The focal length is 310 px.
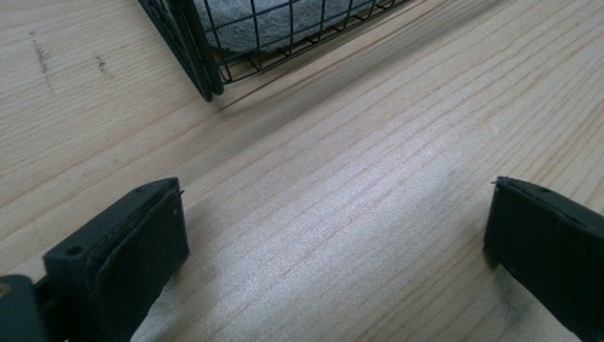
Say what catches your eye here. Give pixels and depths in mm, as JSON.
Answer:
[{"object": "grey sponge", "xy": [285, 19], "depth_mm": 115}]

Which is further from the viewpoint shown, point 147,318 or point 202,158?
point 202,158

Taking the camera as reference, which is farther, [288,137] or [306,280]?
[288,137]

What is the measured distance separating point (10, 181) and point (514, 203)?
6.27 inches

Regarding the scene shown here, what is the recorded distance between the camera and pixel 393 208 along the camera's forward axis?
0.103 m

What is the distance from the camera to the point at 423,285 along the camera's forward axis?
0.092 metres

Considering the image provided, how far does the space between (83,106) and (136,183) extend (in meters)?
0.045

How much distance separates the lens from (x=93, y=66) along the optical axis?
0.134m

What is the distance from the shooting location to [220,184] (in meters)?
0.108

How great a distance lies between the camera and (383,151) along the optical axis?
0.113 meters

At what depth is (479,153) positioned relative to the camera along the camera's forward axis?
11.2 cm

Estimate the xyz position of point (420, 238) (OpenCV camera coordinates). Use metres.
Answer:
(0.038, 0.021, 0.098)

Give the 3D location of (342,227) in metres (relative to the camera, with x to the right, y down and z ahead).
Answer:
(0.013, 0.018, 0.101)

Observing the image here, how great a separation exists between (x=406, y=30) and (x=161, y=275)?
139 mm

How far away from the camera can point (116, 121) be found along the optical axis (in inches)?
4.74

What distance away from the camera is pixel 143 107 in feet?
0.405

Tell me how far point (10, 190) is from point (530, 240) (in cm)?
16.0

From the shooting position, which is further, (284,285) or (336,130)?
(336,130)
